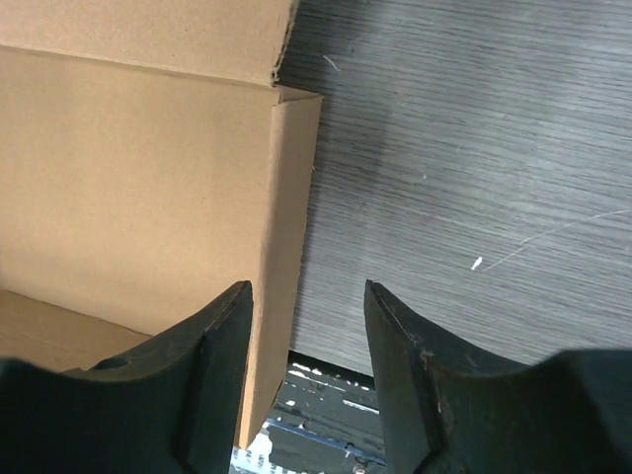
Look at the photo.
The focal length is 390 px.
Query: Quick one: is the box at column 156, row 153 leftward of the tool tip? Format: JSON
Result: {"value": true}
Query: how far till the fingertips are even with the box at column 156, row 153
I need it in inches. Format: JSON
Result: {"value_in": 4.0}
